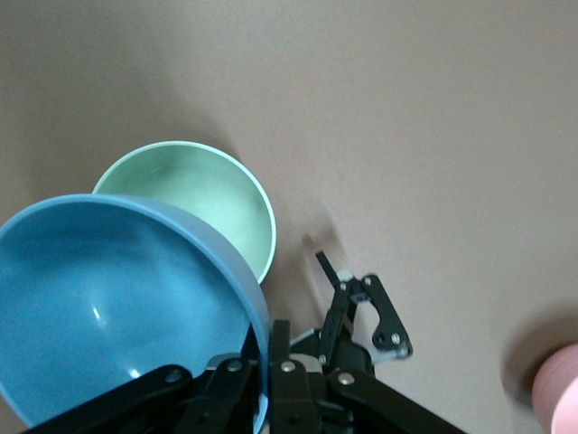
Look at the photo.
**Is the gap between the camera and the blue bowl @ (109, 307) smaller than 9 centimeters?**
no

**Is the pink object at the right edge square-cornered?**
No, it looks rounded.

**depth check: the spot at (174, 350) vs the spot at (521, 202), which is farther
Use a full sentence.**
Looking at the spot at (174, 350) and the spot at (521, 202), the one further back is the spot at (521, 202).

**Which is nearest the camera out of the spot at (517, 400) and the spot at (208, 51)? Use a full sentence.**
Comparing the spot at (517, 400) with the spot at (208, 51), the nearer to the camera is the spot at (208, 51).

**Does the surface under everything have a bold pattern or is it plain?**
It's plain.

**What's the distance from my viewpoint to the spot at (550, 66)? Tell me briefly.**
The depth of the spot at (550, 66) is 30.9 centimeters.

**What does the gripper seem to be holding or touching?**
The blue bowl, by its rim.

